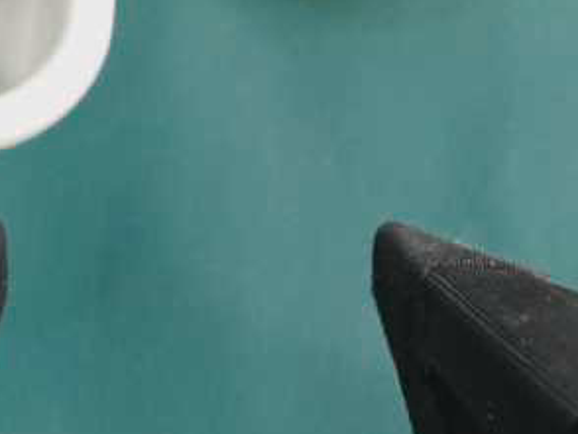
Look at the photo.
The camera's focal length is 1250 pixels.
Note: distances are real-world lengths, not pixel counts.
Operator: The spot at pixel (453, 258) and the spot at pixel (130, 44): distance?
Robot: around 161 mm
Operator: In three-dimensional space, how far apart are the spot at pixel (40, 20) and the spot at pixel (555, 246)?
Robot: around 119 mm
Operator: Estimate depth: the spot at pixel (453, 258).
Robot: around 131 mm
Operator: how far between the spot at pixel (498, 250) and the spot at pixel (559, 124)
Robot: around 34 mm
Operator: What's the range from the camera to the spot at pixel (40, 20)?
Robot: around 263 mm
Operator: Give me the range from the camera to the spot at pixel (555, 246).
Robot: around 273 mm
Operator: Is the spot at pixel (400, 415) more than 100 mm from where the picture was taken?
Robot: yes
